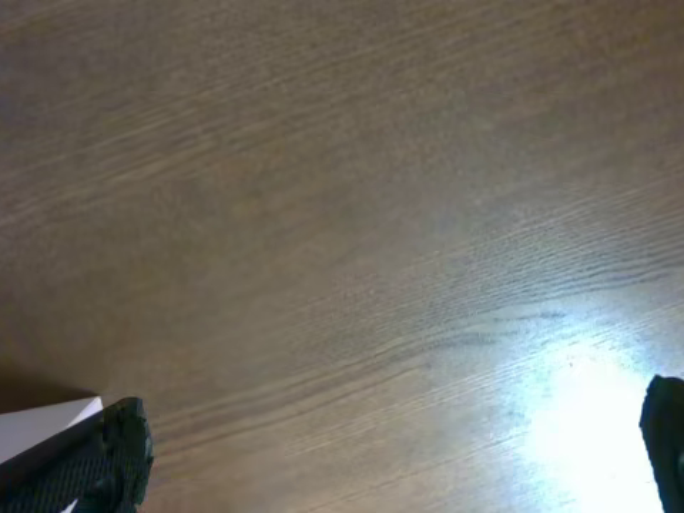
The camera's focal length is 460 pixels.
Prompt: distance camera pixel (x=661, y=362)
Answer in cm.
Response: 30.9 cm from the camera.

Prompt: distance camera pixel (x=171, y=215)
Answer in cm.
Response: 28.4 cm from the camera.

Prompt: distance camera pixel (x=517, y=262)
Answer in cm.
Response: 29.4 cm from the camera.

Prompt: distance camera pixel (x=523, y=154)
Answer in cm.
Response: 28.1 cm from the camera.

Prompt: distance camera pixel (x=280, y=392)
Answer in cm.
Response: 30.7 cm from the camera.

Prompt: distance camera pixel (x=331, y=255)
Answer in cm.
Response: 29.1 cm from the camera.

